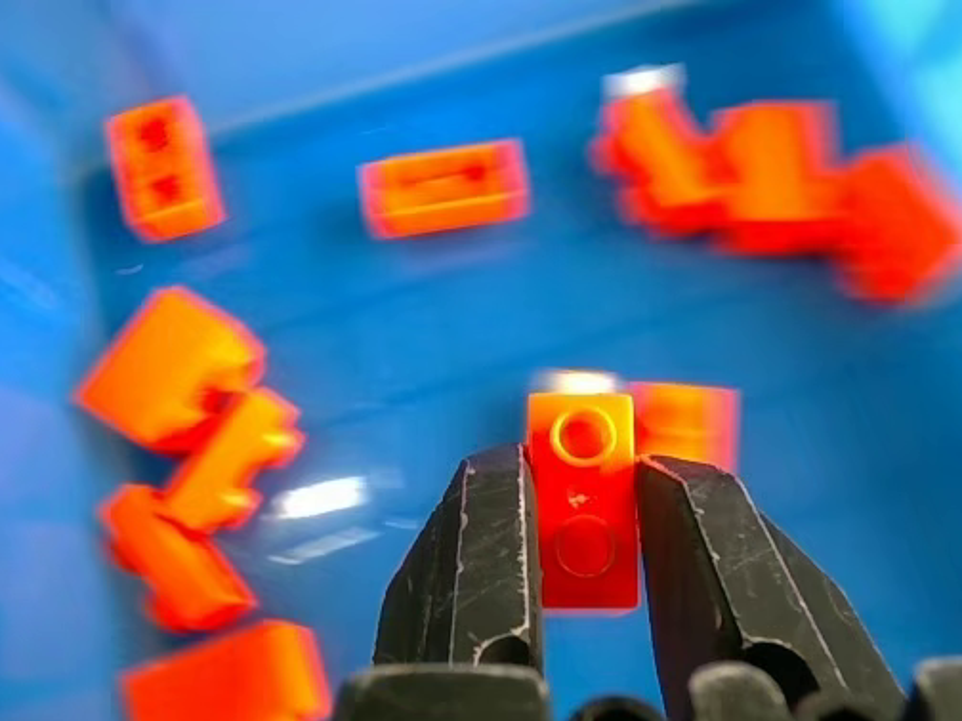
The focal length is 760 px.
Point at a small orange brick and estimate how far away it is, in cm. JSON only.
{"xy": [581, 500], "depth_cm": 11.4}
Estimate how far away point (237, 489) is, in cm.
16.5
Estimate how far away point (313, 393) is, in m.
0.18
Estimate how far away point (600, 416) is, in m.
0.12
